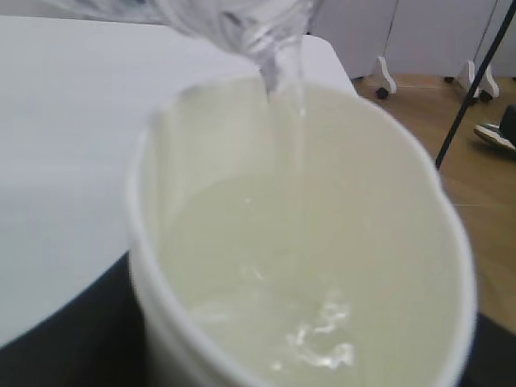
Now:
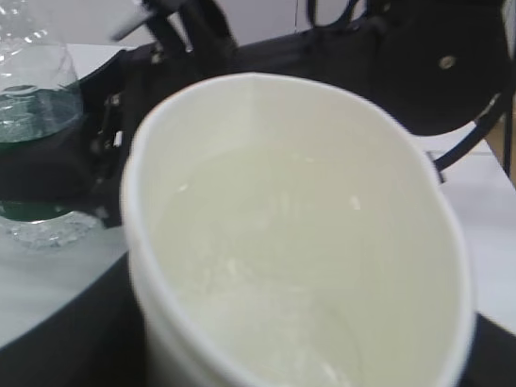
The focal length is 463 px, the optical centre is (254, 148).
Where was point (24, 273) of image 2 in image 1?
out of view
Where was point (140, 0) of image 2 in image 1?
moved
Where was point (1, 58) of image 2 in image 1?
out of view
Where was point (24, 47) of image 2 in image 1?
out of view
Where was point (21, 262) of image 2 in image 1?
out of view
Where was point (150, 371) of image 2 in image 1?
on the gripper
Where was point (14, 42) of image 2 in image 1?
out of view
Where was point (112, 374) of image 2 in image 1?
on the gripper
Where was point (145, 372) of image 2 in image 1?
on the gripper
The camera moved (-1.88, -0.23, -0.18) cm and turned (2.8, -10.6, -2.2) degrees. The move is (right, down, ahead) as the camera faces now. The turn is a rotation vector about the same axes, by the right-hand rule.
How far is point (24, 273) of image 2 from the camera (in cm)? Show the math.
Match in image 1: out of view, so can't triangulate
Depth by eye ≈ 25.8 cm
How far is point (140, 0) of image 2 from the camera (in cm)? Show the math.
Match in image 1: it moved, so can't triangulate
Depth by eye ≈ 20.1 cm
